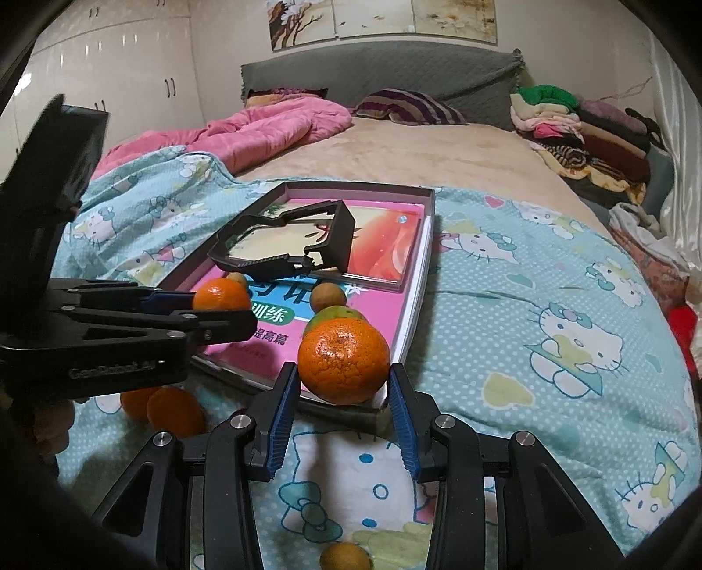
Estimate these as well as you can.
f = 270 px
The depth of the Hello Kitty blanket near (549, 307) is 191 mm.
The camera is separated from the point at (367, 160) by 556 mm.
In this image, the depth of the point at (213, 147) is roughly 518 mm.
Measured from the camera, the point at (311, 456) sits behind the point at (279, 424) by 51 mm.
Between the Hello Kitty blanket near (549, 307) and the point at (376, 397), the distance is 183 mm.
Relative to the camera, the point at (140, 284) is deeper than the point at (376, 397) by 136 mm.
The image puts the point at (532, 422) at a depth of 117 mm.
